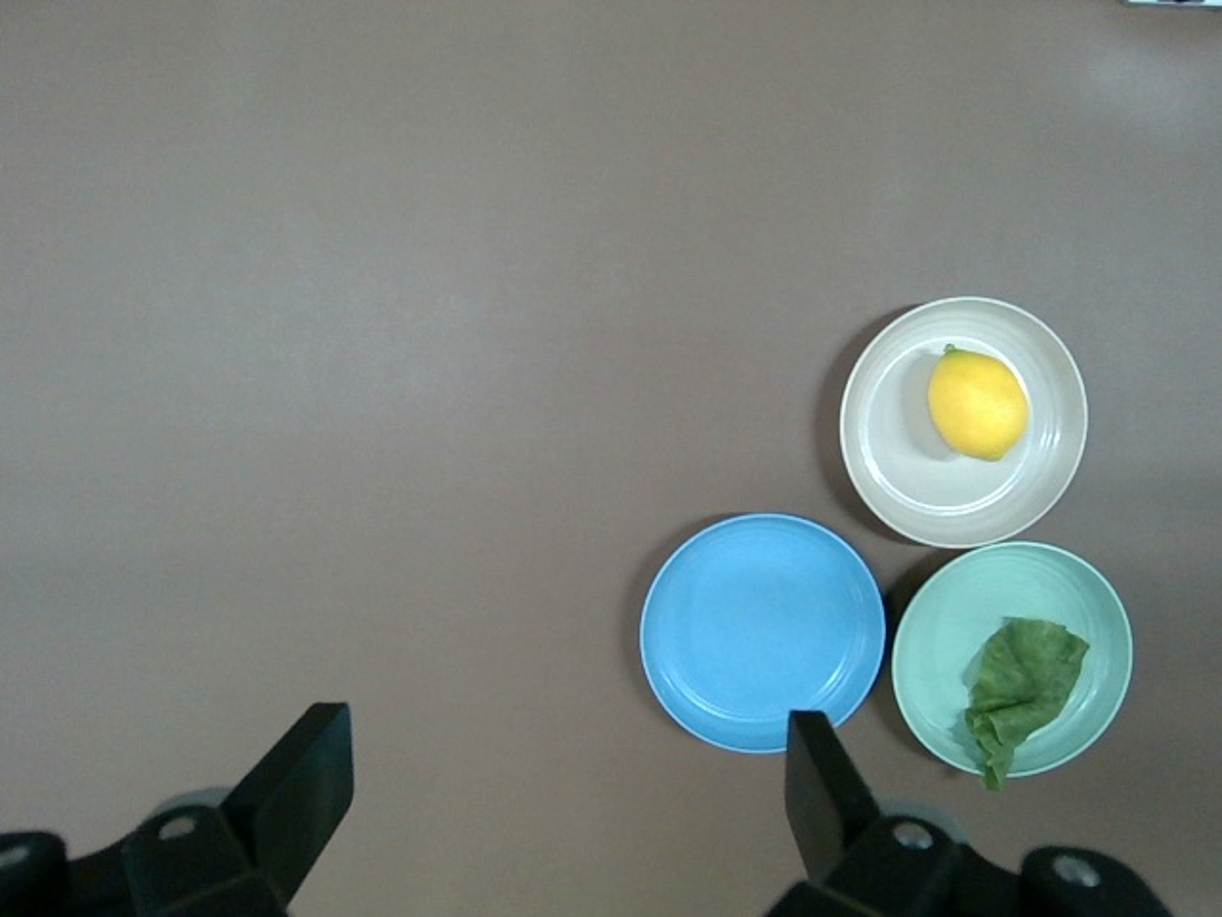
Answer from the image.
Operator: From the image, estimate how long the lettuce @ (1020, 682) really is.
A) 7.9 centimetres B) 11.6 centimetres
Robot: B)
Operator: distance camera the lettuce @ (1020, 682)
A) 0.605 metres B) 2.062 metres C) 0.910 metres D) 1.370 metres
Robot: A)
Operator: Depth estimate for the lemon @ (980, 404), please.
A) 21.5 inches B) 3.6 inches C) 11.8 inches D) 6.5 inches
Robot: A)
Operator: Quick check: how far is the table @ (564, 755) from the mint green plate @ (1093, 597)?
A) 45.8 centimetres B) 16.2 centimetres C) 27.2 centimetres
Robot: A)
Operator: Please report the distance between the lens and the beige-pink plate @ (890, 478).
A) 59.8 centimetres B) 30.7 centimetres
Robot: A)
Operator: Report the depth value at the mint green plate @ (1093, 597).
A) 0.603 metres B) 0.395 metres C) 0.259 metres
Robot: A)
